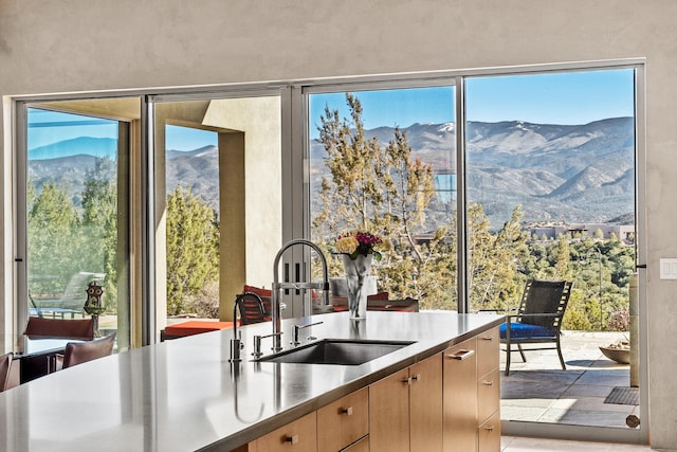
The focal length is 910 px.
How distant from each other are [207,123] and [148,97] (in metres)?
0.53

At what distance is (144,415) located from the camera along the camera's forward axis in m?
2.19

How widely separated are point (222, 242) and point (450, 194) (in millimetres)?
1673

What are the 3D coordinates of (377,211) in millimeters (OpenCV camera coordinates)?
(264, -101, 6180)

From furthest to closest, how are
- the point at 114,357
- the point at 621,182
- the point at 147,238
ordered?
the point at 147,238 → the point at 621,182 → the point at 114,357

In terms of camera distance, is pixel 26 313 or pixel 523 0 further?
pixel 26 313

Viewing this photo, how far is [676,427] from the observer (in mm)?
5473

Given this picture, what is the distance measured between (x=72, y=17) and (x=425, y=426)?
471 cm

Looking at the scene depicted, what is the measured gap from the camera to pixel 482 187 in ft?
19.6

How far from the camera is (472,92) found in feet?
19.7

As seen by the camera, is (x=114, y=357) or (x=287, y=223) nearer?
(x=114, y=357)

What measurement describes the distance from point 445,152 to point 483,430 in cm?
230

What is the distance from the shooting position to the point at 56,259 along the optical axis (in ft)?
22.8

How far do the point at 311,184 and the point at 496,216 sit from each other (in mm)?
1304

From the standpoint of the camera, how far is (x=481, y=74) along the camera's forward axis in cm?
597

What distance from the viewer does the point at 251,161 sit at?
6449 millimetres

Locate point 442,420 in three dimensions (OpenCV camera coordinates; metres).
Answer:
(0.41, 0.77, 3.60)

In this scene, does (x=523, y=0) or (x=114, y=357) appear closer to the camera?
(x=114, y=357)

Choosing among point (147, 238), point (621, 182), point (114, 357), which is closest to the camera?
point (114, 357)

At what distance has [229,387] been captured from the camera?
2545 millimetres

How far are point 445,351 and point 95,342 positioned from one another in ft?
5.52

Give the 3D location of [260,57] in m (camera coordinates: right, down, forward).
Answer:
(-0.54, -1.17, 6.31)

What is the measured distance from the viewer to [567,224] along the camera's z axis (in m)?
5.82
